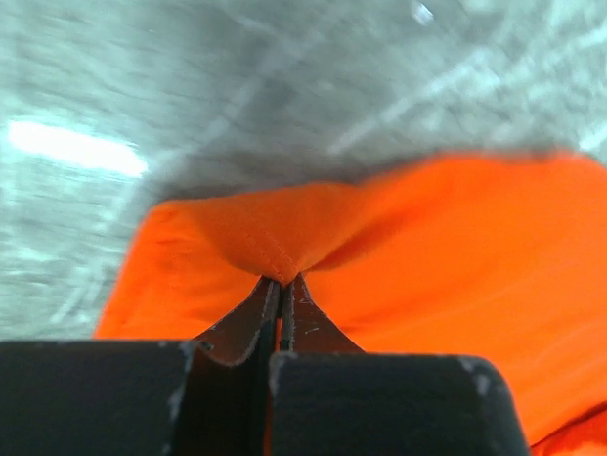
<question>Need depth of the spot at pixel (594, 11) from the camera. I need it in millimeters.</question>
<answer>The camera is separated from the spot at pixel (594, 11) by 172 mm.</answer>
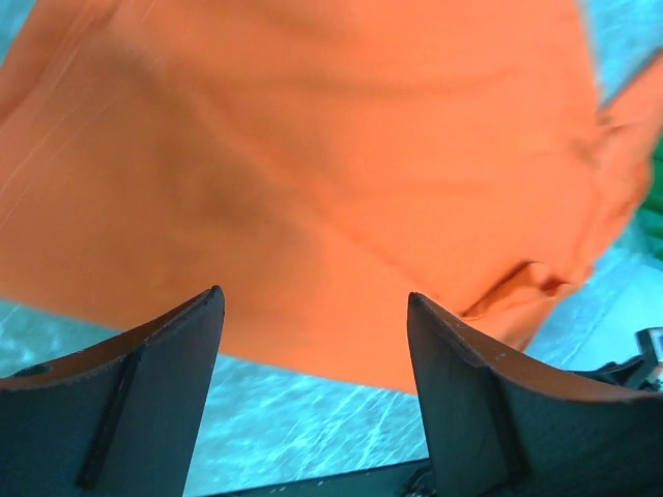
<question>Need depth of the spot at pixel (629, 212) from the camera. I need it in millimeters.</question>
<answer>The camera is separated from the spot at pixel (629, 212) by 546 mm.</answer>
